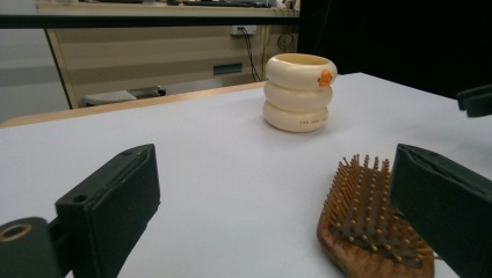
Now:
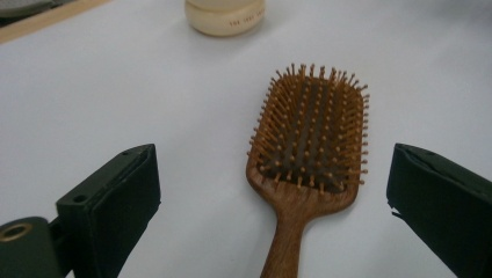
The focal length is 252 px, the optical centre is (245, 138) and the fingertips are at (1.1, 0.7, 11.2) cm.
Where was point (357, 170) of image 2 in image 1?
[431, 250]
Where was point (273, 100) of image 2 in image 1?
[342, 178]
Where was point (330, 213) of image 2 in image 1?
out of view
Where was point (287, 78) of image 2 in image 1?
[354, 164]
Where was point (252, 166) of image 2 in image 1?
[323, 227]
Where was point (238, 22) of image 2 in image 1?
[307, 122]
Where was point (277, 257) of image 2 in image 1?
out of view
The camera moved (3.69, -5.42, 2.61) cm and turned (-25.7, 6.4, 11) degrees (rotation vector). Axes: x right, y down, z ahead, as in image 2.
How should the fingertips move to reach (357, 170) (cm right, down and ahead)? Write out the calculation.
Same point in image 1: (431, 250)
Lens distortion: small
Corrected for the turn = (431, 250) rotated by (25.7, -6.4, -11) degrees = (387, 98)
Parallax in y = 98 − 170 = -72 px
Pixels from centre = 98 − 138 = -40 px
Depth = (focal length × move down − pixels from centre × move ahead) / parallax = (252 × (-5.42) − (-40) × 2.61) / (-72) = (-1365.84 − (-104.4)) / (-72) = -1261.44 / (-72) = 17.5 cm
Right of the camera = (x − centre x) × depth / focal length = (357 − 245) × 17.5 / 252 = 7.8 cm
Down from the camera = (y − centre y) × depth / focal length = (170 − 138) × 17.5 / 252 = 2.2 cm
Offset = (right, down, depth) − fingertips = (7.8, 2.2, 17.5) − (1.1, 0.7, 11.2) = (6.7, 1.5, 6.3) cm
Between the fingers? no
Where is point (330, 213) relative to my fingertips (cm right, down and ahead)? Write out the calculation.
Same point in image 1: out of view, so can't triangulate
Depth ≈ 16.7 cm
Right of the camera = (x − centre x) × depth / focal length = (330 − 245) × 16.7 / 252 = 5.6 cm
Down from the camera = (y − centre y) × depth / focal length = (213 − 138) × 16.7 / 252 = 5.0 cm
Offset = (right, down, depth) − fingertips = (5.6, 5.0, 16.7) − (1.1, 0.7, 11.2) = (4.5, 4.3, 5.5) cm
Between the fingers? no
